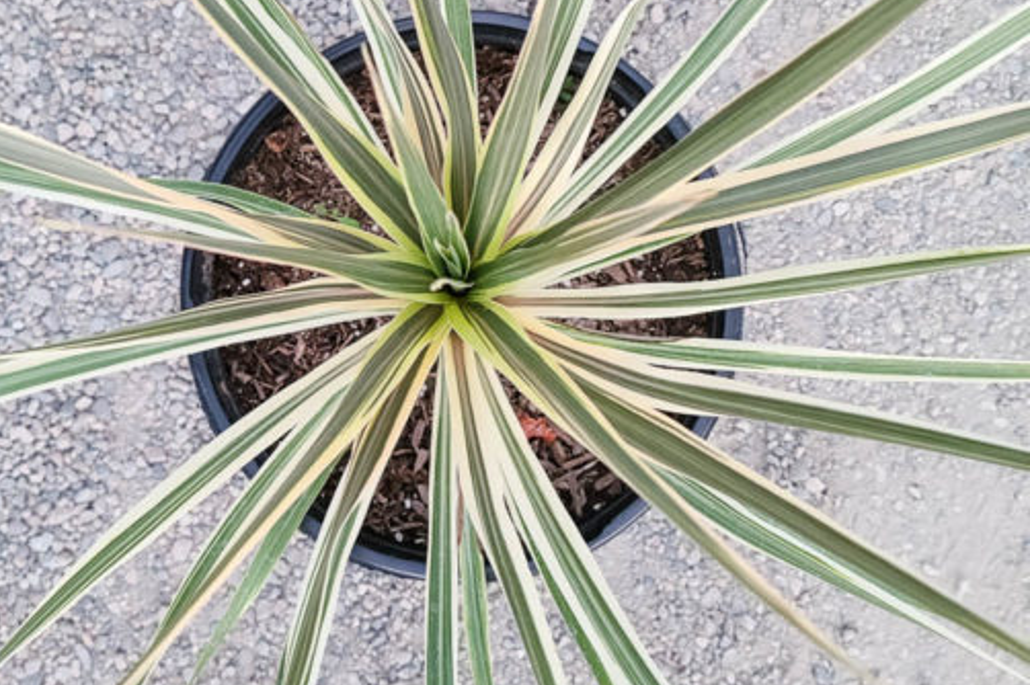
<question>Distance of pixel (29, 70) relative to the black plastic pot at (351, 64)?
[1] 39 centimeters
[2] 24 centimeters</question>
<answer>[2] 24 centimeters</answer>
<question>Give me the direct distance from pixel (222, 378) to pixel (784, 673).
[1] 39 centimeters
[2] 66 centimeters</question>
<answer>[1] 39 centimeters</answer>
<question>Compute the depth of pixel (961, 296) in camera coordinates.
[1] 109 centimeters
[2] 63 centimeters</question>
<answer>[1] 109 centimeters</answer>
